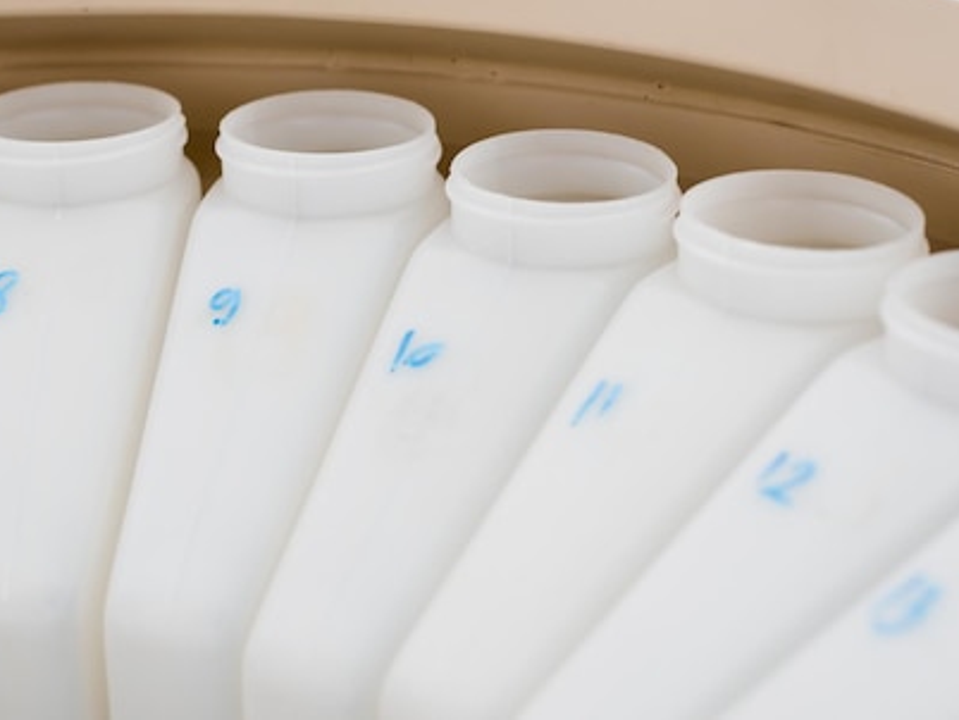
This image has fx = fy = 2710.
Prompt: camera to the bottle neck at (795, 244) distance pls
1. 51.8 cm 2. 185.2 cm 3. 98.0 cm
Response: 1

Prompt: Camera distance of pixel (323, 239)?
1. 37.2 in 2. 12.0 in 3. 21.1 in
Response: 3

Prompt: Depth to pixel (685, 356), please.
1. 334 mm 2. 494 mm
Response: 2

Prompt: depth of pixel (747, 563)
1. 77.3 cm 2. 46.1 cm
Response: 2

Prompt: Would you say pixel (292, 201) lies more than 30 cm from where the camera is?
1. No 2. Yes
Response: 2

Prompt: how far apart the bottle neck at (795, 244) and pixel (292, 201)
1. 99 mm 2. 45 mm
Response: 1

